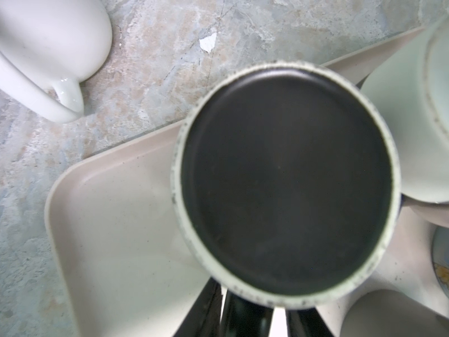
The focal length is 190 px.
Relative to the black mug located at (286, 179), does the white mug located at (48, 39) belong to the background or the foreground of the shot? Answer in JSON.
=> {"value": "the background"}
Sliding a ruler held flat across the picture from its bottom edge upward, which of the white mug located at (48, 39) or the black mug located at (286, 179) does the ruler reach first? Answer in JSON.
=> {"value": "the black mug"}
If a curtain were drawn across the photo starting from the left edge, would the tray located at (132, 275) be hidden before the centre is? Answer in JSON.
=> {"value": "yes"}
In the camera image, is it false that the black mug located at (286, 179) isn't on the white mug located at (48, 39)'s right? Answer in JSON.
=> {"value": "yes"}
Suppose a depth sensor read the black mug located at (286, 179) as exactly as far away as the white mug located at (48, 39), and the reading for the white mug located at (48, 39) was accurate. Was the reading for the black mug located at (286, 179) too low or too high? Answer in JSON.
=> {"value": "too high"}
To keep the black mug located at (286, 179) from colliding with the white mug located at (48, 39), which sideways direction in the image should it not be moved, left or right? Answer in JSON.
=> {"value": "left"}
